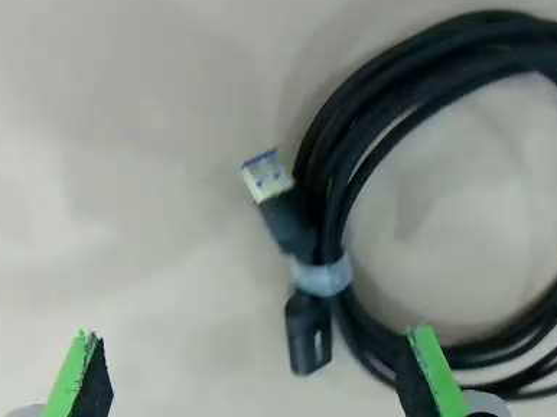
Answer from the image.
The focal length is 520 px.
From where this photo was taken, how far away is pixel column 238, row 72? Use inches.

About 6.2 inches.

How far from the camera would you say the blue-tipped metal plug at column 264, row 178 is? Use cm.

It's 15.5 centimetres away.

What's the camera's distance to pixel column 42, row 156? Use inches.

Estimated at 6.3 inches.

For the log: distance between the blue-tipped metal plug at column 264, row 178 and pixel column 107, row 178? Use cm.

Close to 5.3 centimetres.

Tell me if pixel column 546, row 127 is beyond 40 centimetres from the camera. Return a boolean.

False

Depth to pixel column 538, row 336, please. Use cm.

21.5 centimetres.

